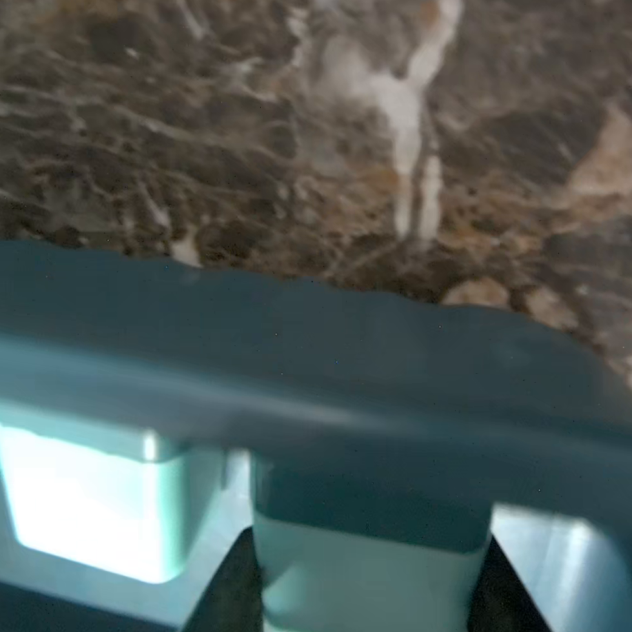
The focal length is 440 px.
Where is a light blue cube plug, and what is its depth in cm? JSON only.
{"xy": [363, 577], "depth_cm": 7.4}
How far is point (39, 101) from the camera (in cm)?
9.6
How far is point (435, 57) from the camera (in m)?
0.080
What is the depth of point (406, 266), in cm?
9.3
